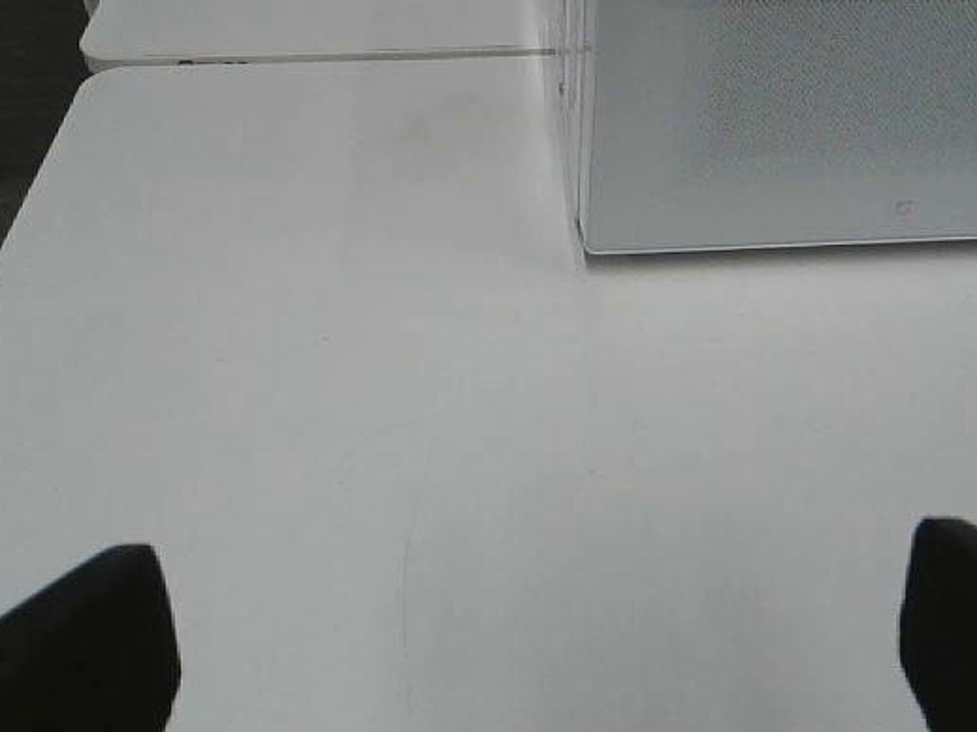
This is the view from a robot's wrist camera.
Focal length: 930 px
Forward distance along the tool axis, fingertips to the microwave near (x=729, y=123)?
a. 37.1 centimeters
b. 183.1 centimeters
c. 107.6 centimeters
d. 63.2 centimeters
a
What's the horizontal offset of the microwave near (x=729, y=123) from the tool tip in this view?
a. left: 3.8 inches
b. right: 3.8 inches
b
